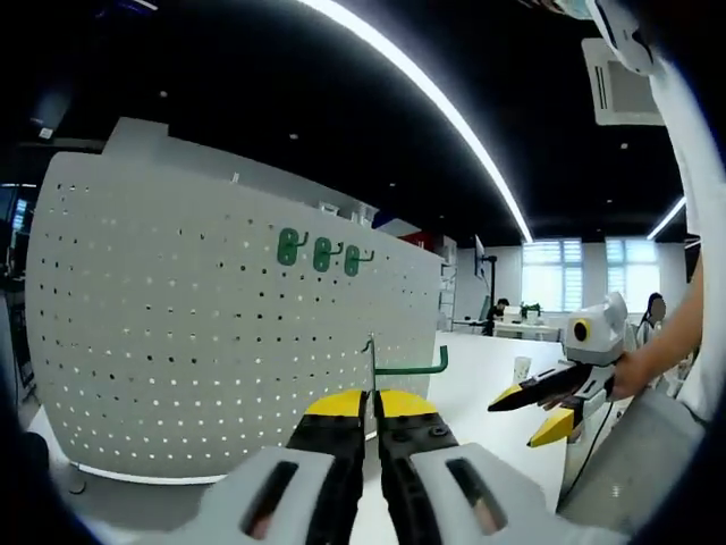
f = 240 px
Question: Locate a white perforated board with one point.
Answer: <227, 341>

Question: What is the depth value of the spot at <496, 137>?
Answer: 2.153 metres.

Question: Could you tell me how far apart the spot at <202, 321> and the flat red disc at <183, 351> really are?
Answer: This image doesn't seem to have a flat red disc in it.

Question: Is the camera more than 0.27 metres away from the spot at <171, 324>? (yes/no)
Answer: No.

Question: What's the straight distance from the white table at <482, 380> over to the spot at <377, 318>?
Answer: 0.584 metres.

